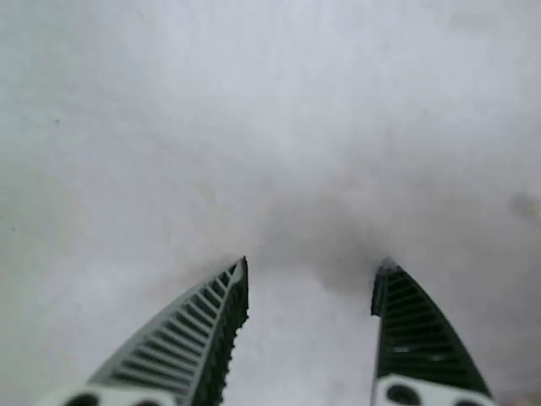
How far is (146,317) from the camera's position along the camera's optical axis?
0.13 m

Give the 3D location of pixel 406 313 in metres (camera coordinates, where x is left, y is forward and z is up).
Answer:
(-0.038, 0.102, -0.030)

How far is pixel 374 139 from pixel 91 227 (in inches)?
3.75

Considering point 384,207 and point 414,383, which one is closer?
point 414,383

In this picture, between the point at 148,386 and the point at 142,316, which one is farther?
the point at 142,316

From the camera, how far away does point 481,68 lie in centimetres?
11.2

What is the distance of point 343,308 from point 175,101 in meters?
0.09

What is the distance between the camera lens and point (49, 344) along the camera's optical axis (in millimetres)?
139

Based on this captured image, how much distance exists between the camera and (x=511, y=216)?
0.12 metres

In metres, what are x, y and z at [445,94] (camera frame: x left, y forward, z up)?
(-0.054, 0.114, 0.031)

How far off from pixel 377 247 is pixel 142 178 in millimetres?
79

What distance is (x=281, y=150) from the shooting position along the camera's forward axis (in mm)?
119

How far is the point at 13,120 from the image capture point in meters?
0.12

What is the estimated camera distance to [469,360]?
85 millimetres

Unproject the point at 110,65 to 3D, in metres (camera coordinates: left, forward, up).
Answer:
(0.045, 0.114, 0.039)

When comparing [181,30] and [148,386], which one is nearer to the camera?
[148,386]

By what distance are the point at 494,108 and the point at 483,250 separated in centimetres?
4.4

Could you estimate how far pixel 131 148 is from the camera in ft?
0.39

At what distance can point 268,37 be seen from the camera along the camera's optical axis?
11.1 centimetres

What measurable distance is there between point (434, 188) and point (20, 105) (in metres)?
0.13
